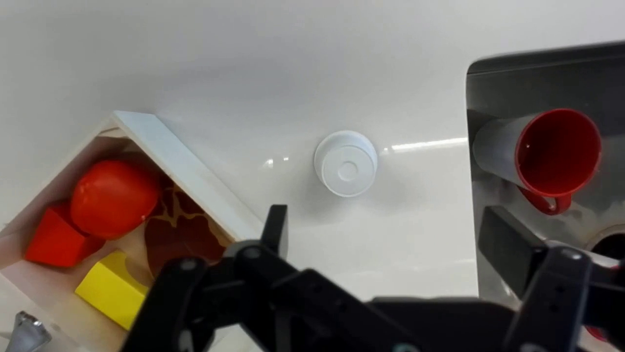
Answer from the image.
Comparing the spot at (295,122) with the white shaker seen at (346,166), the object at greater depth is the spot at (295,122).
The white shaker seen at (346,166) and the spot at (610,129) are 0.40 m apart.
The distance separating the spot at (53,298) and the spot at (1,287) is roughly 0.09 m.
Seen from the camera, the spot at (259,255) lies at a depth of 0.11 m.
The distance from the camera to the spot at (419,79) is 0.29 m.
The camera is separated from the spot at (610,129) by 0.44 m.
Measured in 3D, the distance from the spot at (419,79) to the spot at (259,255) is 0.22 m.
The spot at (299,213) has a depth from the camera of 0.30 m.
